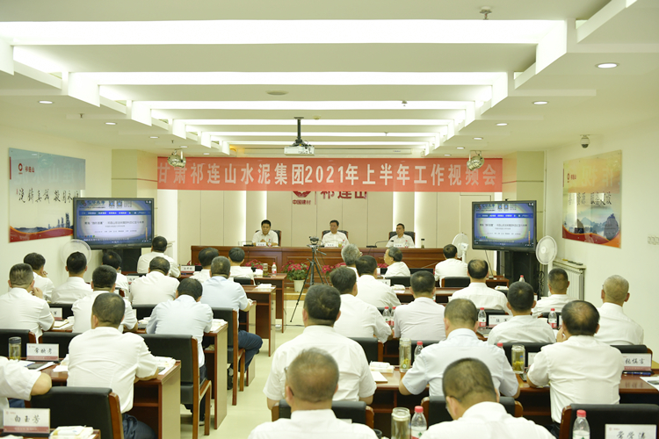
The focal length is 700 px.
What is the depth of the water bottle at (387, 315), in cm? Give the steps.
Edges: (387, 306), (387, 324)
Actual span ≈ 14.6 cm
Apparent span = 324 − 306 = 18 px
Distance = focal length × actual span / apparent span = 700 × 14.6 / 18 = 567.8 cm
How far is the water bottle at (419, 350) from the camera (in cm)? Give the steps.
Edges: (421, 340), (415, 360)
Actual span ≈ 12.7 cm
Apparent span = √((421 − 415)² + (360 − 340)²) = 21 px
Distance = focal length × actual span / apparent span = 700 × 12.7 / 21 = 423.3 cm
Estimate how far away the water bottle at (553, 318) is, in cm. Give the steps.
Edges: (552, 307), (553, 329)
Actual span ≈ 17.9 cm
Apparent span = √((553 − 552)² + (329 − 307)²) = 22 px
Distance = focal length × actual span / apparent span = 700 × 17.9 / 22 = 569.5 cm
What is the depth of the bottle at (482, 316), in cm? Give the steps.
Edges: (481, 307), (482, 327)
Actual span ≈ 16.0 cm
Apparent span = √((482 − 481)² + (327 − 307)²) = 20 px
Distance = focal length × actual span / apparent span = 700 × 16.0 / 20 = 560.0 cm
